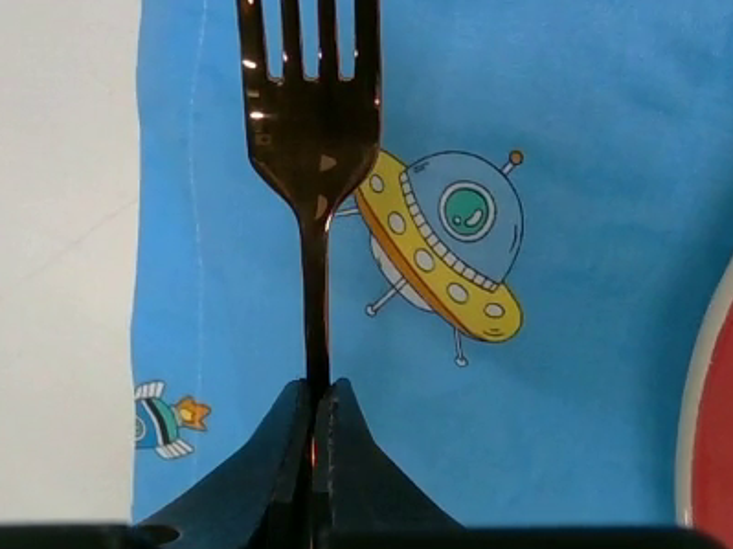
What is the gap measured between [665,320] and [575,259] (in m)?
0.023

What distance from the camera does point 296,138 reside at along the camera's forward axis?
0.129 metres

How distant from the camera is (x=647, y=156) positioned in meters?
0.150

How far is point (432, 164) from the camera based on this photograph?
174 mm

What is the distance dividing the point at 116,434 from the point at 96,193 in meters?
0.086

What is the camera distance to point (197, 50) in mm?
202

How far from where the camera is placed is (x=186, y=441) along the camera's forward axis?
23.7 centimetres

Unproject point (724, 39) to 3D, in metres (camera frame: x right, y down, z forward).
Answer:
(0.068, -0.044, 0.140)

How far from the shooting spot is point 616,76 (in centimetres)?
15.0

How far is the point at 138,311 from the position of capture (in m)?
0.235

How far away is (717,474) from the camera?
0.460 ft

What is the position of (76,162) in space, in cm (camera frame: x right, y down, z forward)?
(-9.5, -3.6, 23.5)

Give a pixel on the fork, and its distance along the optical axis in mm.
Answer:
[315, 136], 129 mm

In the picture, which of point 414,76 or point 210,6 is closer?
point 414,76

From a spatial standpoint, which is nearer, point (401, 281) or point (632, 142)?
point (632, 142)

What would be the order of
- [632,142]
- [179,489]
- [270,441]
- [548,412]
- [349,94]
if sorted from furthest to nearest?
1. [179,489]
2. [548,412]
3. [632,142]
4. [349,94]
5. [270,441]

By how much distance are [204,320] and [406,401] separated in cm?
7.0
